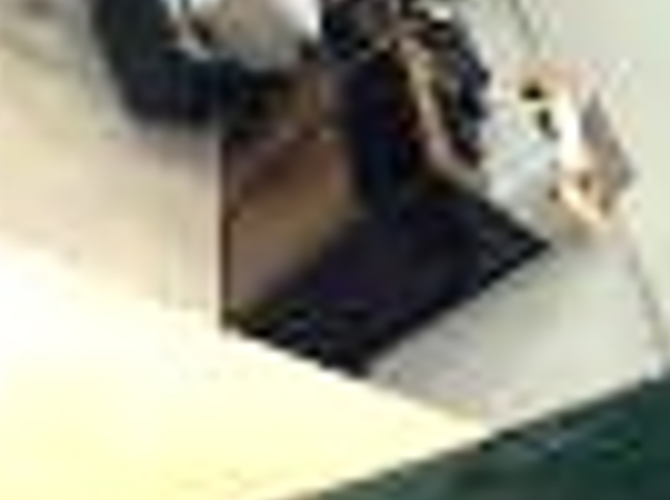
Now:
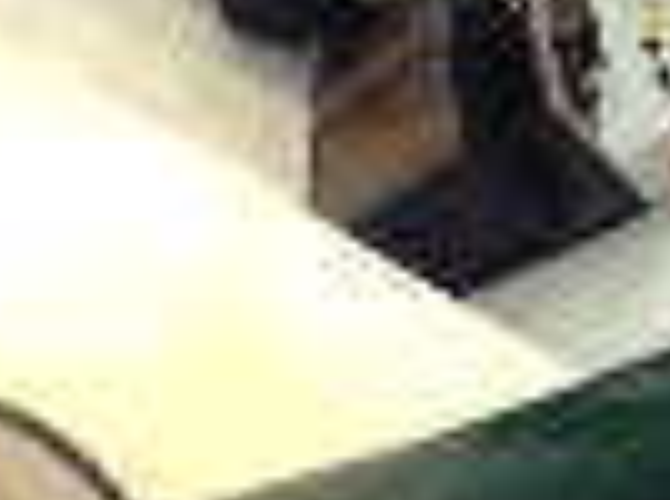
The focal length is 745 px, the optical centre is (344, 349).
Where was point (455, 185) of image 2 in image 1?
[353, 251]
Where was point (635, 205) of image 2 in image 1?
[530, 247]
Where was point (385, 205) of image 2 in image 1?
[288, 279]
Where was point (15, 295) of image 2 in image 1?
out of view
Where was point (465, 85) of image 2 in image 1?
[355, 150]
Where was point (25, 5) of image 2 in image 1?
out of view
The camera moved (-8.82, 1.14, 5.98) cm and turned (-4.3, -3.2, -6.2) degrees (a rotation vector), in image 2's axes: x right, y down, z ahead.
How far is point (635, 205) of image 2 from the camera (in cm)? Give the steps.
Match in image 1: (530, 247)
Lens distortion: too large to triangulate
Estimated depth ≈ 161.5 cm
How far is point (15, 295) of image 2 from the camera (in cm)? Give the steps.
Match in image 1: out of view, so can't triangulate
Estimated depth ≈ 43.0 cm
